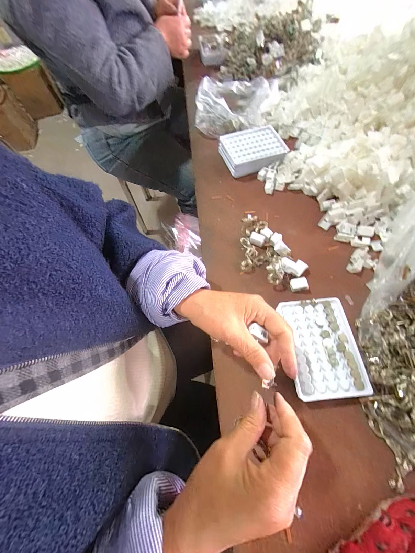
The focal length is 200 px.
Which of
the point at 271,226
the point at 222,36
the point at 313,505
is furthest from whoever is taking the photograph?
the point at 222,36

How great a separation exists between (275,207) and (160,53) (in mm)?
581

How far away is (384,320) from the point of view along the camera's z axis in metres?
0.31

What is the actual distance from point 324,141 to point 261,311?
0.45 meters

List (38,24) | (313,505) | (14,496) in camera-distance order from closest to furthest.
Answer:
1. (14,496)
2. (313,505)
3. (38,24)

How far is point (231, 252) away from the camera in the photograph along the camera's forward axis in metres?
0.39

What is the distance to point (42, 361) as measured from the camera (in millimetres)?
183

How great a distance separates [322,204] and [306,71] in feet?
1.29

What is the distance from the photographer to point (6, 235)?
0.16 meters

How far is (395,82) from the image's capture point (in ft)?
1.31

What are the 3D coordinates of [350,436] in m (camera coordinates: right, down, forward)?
(0.191, 0.213, 0.270)

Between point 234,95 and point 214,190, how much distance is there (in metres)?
0.32

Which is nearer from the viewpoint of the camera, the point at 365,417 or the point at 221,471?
the point at 221,471

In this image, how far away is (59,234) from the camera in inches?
7.70

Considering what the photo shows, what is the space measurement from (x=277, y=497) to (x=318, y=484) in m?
0.17

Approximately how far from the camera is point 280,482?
152 millimetres

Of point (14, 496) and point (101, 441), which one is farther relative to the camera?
point (101, 441)

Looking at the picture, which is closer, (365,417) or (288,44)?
(365,417)

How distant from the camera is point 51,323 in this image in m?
0.18

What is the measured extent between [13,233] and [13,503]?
0.20m

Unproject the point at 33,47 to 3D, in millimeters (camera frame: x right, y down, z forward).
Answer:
(-434, -572, 505)

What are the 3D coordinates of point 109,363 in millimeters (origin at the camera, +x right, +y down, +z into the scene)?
(-124, 110, 257)

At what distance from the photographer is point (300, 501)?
0.25 m
